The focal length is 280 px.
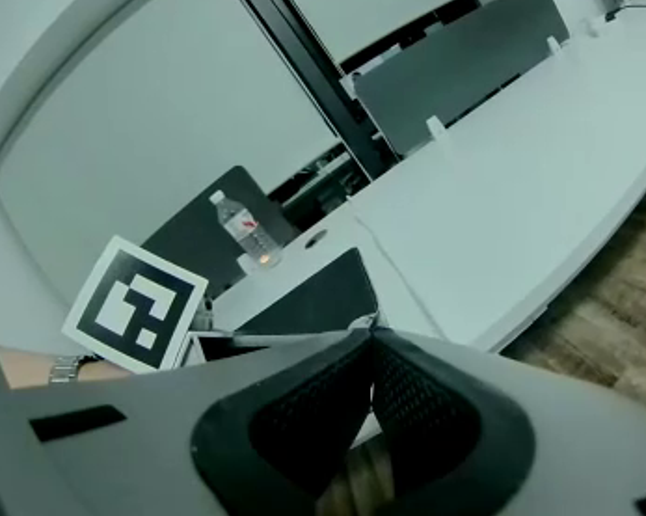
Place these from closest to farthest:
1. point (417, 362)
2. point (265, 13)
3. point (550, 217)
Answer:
point (417, 362)
point (550, 217)
point (265, 13)

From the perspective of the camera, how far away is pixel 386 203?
0.562 meters

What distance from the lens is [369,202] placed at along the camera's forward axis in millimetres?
635

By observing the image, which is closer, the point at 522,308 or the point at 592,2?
the point at 522,308

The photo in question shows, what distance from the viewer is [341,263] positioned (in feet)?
1.572

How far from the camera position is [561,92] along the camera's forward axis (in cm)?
37.0

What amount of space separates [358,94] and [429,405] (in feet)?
2.348

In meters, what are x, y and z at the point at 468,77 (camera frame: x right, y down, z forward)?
(0.403, -0.499, 0.614)

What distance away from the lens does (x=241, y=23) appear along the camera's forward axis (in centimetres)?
70.7

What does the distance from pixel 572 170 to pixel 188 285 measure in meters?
0.392

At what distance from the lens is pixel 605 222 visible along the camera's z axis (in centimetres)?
17.9

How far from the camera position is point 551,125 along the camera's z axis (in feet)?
1.074

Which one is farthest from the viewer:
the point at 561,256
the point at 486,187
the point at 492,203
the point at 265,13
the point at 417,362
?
the point at 265,13

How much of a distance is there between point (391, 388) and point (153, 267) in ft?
0.466

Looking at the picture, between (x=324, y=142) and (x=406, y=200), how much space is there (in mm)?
472

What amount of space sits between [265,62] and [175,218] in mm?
548

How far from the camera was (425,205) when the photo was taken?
0.440m

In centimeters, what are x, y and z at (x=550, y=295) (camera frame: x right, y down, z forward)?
(18.9, 4.2, 19.9)

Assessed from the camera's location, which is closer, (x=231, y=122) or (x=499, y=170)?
(x=499, y=170)

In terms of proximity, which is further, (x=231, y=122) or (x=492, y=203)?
(x=231, y=122)

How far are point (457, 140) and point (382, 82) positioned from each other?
0.822ft

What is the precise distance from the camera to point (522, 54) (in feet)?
1.912

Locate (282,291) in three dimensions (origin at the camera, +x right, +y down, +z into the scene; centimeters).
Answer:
(-8.0, 6.6, 56.9)
